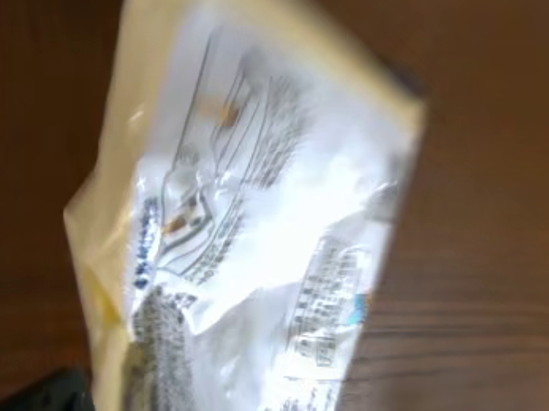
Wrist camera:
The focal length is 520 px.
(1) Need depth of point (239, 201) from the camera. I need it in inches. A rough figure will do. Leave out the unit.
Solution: 5
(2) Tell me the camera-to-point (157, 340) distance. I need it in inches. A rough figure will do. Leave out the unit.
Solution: 5
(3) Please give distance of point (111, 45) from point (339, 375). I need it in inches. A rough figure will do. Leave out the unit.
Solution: 5
